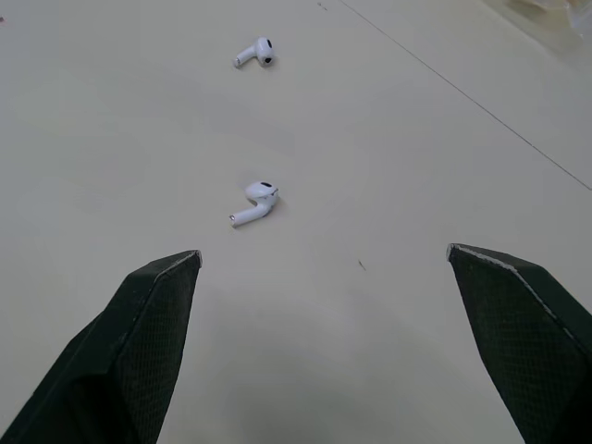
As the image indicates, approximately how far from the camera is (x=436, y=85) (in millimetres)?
292

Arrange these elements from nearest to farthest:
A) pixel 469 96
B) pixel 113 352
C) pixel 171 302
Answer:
1. pixel 113 352
2. pixel 171 302
3. pixel 469 96

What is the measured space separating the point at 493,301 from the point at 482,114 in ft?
0.844

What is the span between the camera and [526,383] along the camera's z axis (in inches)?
2.68

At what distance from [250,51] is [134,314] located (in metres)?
0.213

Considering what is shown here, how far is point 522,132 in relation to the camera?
0.290 m

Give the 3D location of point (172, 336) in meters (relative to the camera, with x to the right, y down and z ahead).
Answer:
(-0.027, 0.025, 0.079)

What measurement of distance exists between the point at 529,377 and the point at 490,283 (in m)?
0.020

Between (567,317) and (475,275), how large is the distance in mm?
27

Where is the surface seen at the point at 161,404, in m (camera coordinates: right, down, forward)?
(-0.027, 0.036, 0.072)

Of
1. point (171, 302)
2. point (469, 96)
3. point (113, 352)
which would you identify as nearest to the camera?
point (113, 352)

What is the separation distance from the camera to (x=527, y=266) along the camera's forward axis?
0.246 feet

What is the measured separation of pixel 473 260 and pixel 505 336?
0.021m

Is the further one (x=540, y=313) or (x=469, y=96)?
(x=469, y=96)

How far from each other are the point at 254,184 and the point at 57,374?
0.444 ft

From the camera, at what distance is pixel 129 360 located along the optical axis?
0.060 metres

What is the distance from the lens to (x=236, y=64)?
0.236 m

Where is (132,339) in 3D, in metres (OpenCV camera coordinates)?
(-0.028, 0.020, 0.061)

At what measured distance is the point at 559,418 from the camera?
0.199 ft

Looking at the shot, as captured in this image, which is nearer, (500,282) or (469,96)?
(500,282)

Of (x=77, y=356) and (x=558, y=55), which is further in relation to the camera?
(x=558, y=55)

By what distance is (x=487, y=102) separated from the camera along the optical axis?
0.976ft

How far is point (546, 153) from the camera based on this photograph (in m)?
0.286
